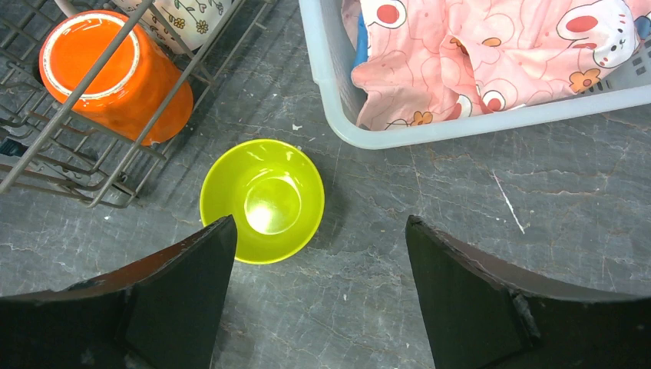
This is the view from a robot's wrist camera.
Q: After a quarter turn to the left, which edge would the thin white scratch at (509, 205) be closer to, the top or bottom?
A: top
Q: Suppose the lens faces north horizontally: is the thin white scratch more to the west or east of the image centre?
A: east
